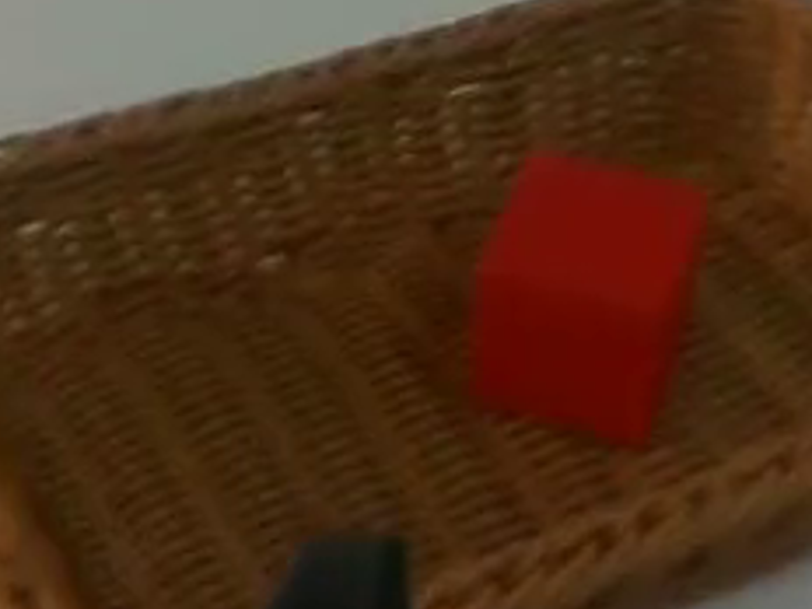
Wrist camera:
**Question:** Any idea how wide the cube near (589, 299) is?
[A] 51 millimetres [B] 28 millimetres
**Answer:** A

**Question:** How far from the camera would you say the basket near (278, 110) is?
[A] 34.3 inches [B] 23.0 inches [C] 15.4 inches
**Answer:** B

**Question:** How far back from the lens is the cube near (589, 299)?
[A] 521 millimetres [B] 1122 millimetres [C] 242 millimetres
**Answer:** A

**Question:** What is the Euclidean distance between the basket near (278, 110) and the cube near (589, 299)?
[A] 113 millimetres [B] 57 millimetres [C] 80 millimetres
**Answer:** A

